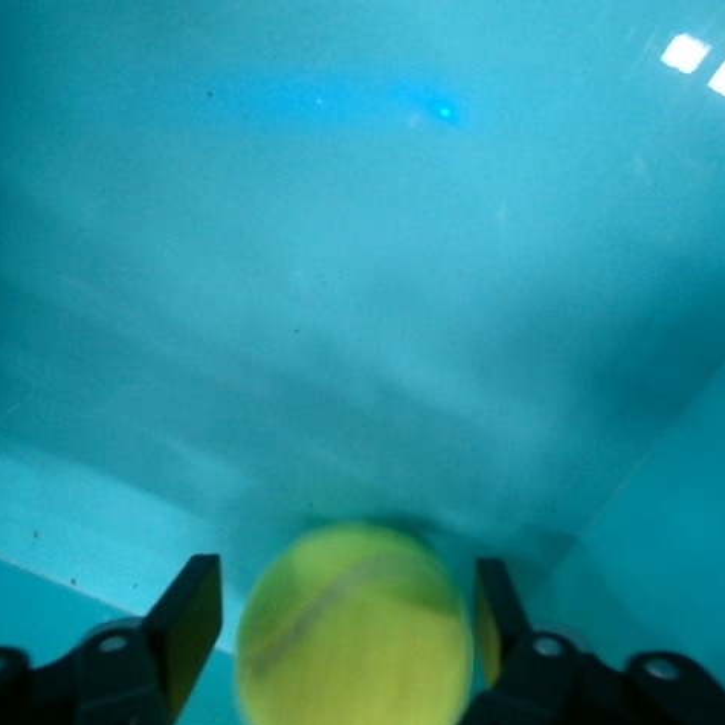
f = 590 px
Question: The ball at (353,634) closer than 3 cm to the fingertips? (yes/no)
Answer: Yes.

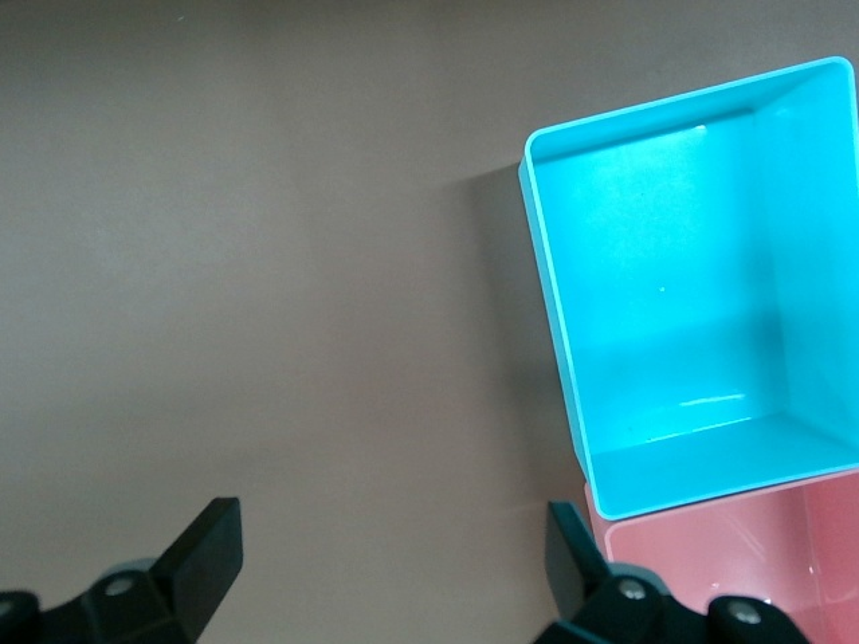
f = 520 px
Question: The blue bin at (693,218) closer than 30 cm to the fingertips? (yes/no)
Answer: No.

